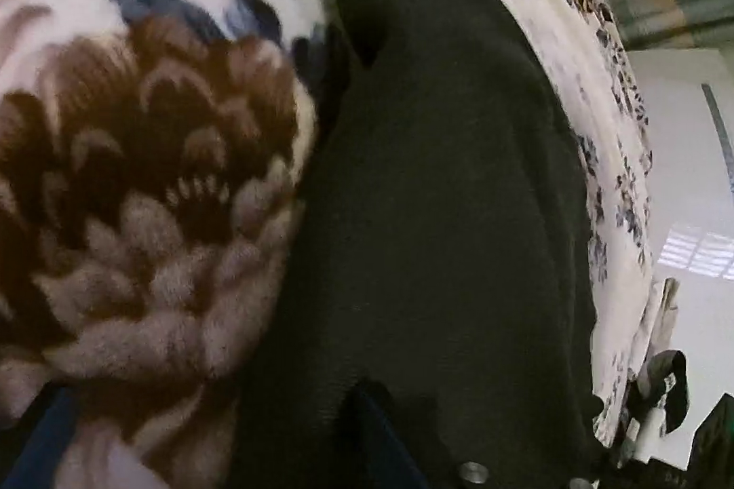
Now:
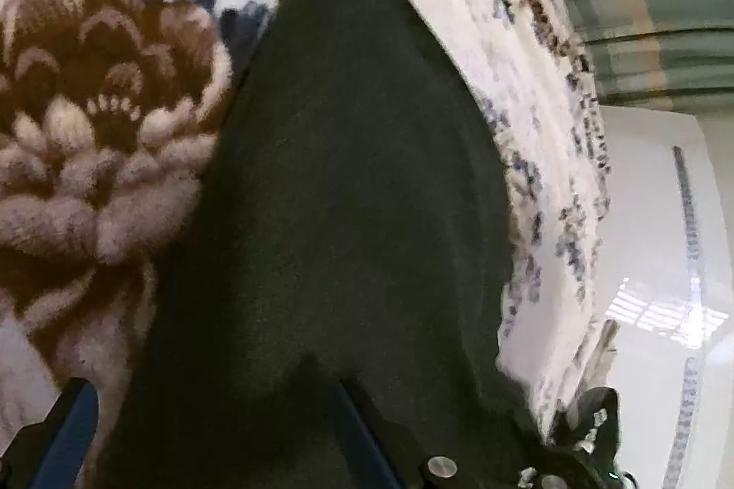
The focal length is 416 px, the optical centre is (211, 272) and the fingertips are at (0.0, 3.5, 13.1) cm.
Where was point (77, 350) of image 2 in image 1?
[194, 464]
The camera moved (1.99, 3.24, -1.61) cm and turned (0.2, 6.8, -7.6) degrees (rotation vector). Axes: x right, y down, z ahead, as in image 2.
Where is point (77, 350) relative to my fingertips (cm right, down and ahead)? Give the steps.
In image 1: (194, 464)
Lens distortion: too large to triangulate
Estimated depth ~ 13.4 cm
Right of the camera ~ -4.5 cm
Down from the camera ~ 2.7 cm
Offset = (right, down, depth) - fingertips = (-4.5, 2.7, 13.4) - (0.0, 3.5, 13.1) = (-4.5, -0.8, 0.3) cm
Is that point where the fingertips would close? maybe
